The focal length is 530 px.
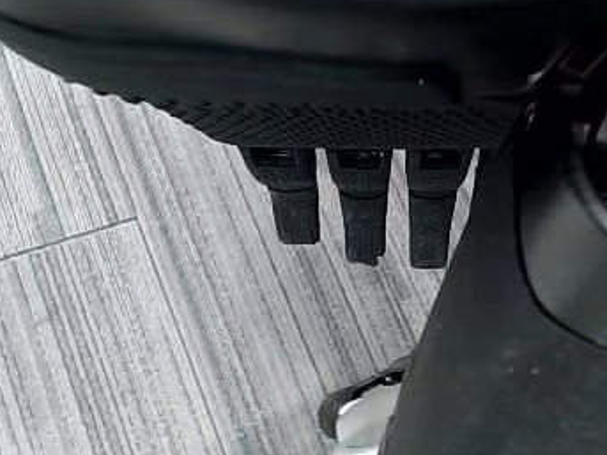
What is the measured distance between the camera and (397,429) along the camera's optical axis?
8.8 centimetres

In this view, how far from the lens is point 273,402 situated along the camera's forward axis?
0.55 meters

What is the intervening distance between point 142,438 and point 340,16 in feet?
1.86

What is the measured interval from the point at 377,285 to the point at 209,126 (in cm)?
51.0

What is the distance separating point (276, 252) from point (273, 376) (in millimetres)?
130

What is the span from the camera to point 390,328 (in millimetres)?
570

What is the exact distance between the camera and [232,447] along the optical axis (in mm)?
544

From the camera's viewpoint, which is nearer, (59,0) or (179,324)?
(59,0)

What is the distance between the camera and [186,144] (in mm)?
641

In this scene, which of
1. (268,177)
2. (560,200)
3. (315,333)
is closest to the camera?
(560,200)

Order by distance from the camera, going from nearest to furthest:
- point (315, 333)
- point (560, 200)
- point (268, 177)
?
point (560, 200) → point (268, 177) → point (315, 333)

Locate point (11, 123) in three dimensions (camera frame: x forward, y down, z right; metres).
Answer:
(0.655, -0.111, -0.305)

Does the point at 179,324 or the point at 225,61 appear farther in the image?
the point at 179,324

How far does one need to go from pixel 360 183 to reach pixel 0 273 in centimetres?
55.6

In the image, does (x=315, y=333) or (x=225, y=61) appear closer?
(x=225, y=61)

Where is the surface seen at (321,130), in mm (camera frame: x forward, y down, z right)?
(87, -15, 3)

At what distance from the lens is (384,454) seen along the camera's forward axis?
0.308 ft

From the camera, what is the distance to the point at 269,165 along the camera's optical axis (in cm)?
13.2

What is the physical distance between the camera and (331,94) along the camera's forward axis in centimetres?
6.4

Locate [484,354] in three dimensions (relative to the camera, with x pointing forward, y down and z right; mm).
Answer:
(63, 16, 22)

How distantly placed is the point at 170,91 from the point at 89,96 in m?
0.64

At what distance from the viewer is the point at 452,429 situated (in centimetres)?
7.1

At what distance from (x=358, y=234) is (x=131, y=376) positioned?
450 millimetres
